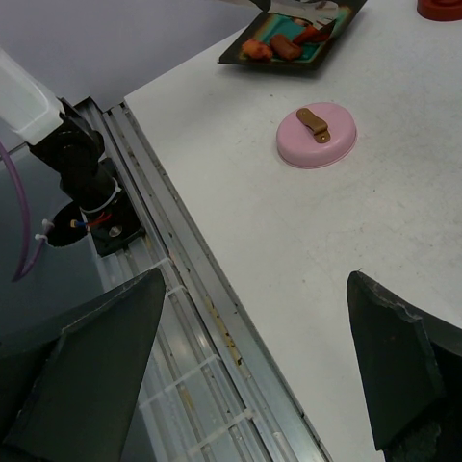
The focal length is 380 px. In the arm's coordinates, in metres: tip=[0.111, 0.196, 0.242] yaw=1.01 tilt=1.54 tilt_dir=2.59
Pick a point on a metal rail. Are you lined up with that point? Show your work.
Metal rail: pixel (203, 319)
Going straight down, the gripper lands at: (335, 409)
Gap right in the picture ≈ -0.136 m
Gap up in the picture ≈ 0.102 m
Picture right, in the arm's axes = (cos(yaw), sin(yaw)) = (cos(1.01), sin(1.01)) = (0.532, 0.847)
Picture up, in the arm's axes = (-sin(yaw), cos(yaw)) = (-0.847, 0.532)
Move = gap right · picture right + gap up · picture up = -0.136 · (0.532, 0.847) + 0.102 · (-0.847, 0.532) = (-0.159, -0.061) m
Target = tip + move = (0.111, 0.196) + (-0.159, -0.061) = (-0.048, 0.135) m
Distance to move = √((-0.159)² + (-0.061)²) = 0.170 m
Lined up (within 0.02 m)? 0.170 ≥ 0.02, so no
